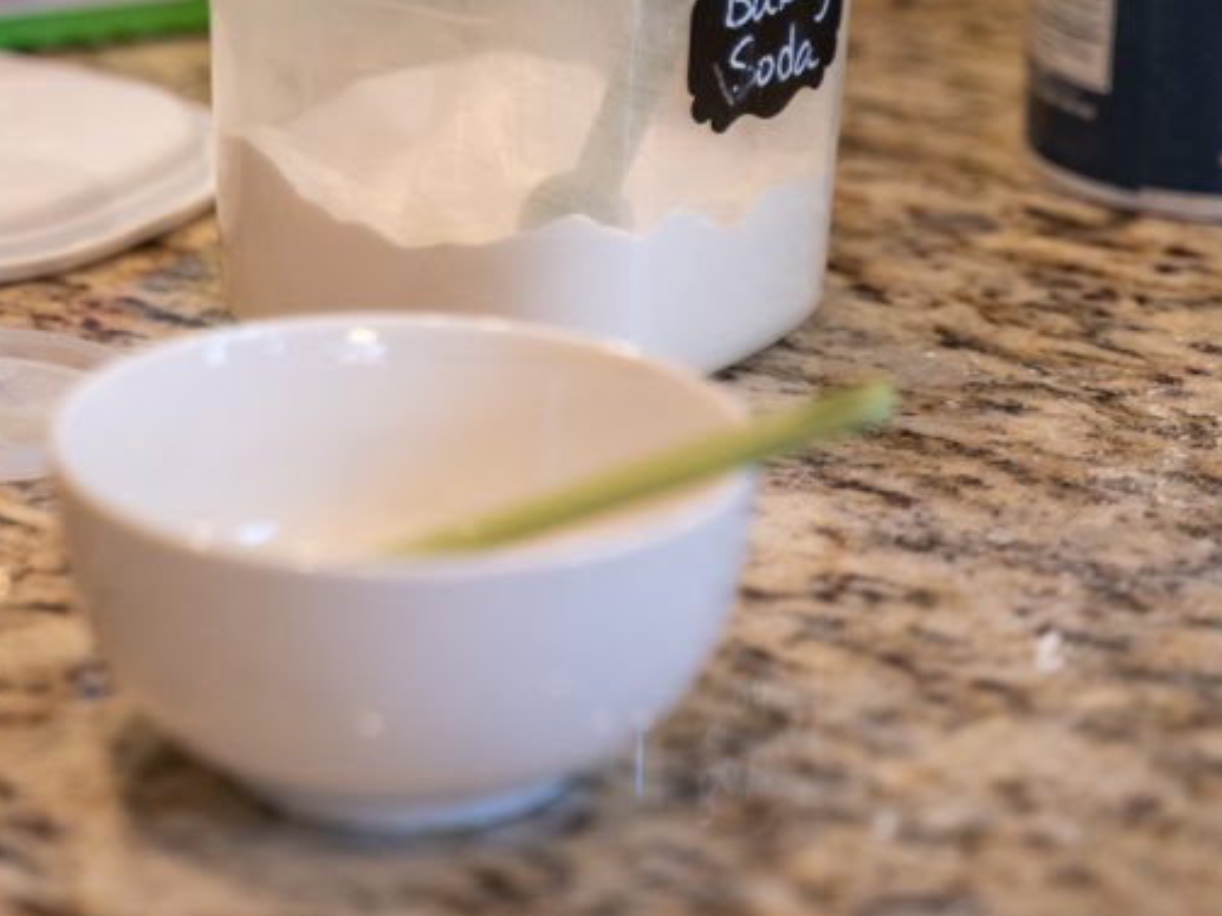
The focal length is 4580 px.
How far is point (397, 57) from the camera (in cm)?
85.5
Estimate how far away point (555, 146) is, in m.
0.844
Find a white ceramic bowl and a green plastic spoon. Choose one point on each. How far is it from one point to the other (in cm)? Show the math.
White ceramic bowl: pixel (353, 628), depth ≈ 68.9 cm
Green plastic spoon: pixel (664, 470), depth ≈ 70.8 cm
Gap across the image ≈ 5.3 cm
Depth gap = 70.8 - 68.9 = 1.9 cm
Straight-line distance = √(gap across the image² + depth gap²) = √(5.3² + 1.9²) = 5.6 cm
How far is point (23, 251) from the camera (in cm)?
93.2
